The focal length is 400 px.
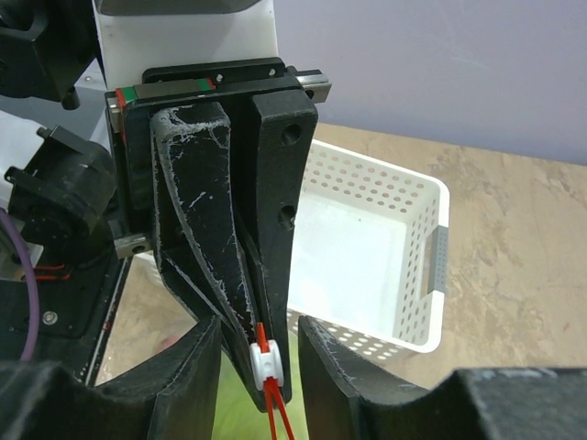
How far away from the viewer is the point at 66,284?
1.293ft

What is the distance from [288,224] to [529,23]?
1.722 ft

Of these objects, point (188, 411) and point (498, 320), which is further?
point (498, 320)

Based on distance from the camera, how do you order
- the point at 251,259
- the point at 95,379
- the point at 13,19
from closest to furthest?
1. the point at 251,259
2. the point at 13,19
3. the point at 95,379

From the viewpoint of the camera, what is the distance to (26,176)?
0.950 feet

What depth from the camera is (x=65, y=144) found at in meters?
0.317

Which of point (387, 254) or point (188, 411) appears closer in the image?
point (188, 411)

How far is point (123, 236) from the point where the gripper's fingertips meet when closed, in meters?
0.077

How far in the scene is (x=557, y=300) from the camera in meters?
0.512

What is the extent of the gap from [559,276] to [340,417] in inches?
22.57

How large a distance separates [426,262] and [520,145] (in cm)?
36.8

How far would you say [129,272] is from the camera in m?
0.426

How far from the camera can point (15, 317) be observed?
367 mm

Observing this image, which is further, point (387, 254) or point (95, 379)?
point (387, 254)

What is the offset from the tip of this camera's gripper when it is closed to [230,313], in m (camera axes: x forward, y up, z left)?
(0.003, 0.003, 0.011)

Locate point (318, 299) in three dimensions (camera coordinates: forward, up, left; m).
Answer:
(0.447, -0.089, -0.027)

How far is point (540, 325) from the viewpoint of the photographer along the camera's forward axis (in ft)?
1.597

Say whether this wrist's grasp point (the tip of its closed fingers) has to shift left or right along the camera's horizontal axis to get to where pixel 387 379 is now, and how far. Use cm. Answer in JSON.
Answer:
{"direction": "right", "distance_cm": 3.3}

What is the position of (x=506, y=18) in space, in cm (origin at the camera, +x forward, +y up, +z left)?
(50.6, 24.7, -26.0)

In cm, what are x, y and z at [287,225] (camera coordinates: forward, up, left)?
(14.9, -0.2, 0.3)

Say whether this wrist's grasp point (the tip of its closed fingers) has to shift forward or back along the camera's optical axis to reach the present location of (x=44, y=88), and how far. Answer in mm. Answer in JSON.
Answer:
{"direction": "forward", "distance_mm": 43}

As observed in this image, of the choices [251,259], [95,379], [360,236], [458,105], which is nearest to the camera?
[251,259]

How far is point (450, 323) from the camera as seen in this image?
46.6 cm

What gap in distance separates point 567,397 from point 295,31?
0.558 meters

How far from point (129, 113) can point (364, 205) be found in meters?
0.436

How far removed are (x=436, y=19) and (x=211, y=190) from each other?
49.7 cm

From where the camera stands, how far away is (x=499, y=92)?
0.591m
